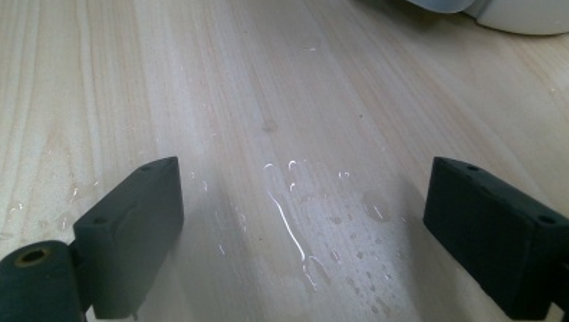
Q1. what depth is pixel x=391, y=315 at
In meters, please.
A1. 0.089

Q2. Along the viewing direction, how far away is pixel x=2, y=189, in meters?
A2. 0.105

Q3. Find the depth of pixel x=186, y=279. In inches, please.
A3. 3.6

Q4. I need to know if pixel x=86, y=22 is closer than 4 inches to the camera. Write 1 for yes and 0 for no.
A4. 0

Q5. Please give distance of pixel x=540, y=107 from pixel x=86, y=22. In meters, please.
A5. 0.204

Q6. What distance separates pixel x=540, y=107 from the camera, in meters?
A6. 0.126

